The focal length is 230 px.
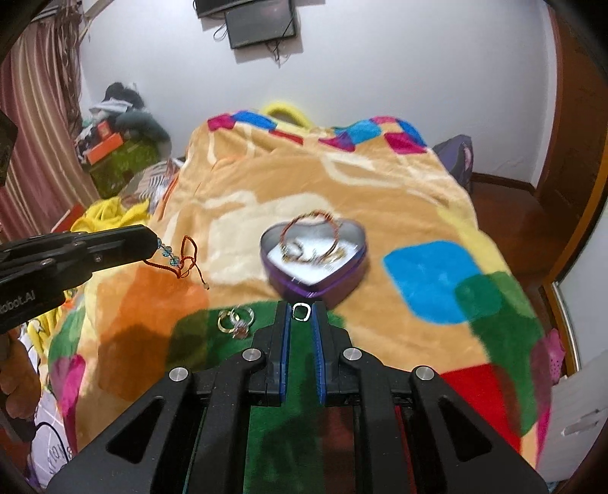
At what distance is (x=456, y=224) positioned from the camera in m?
0.240

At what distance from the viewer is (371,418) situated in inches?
1.88

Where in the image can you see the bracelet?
(178, 260)

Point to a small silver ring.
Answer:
(301,311)

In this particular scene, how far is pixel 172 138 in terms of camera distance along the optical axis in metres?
1.483

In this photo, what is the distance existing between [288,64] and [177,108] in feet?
2.778

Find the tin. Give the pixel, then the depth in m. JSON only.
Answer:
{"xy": [317, 287], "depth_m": 0.169}

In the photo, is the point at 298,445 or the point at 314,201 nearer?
the point at 298,445

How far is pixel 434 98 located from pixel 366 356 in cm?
160.0

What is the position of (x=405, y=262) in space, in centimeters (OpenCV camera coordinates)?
(10.8, 1.0, 21.4)

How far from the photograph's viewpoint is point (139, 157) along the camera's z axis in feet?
4.412

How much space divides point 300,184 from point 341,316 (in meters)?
0.217

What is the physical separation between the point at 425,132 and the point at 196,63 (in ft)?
5.128

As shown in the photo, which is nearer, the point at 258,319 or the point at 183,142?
the point at 258,319

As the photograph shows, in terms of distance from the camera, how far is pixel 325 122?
1.311m

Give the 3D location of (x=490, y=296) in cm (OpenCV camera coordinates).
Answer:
(18.5, 4.3, 16.4)

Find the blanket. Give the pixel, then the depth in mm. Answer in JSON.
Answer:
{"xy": [429, 281], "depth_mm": 189}

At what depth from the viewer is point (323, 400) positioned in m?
0.064

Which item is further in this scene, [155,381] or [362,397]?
[155,381]

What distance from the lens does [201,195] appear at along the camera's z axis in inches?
14.50

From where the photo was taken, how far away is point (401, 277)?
0.201 metres
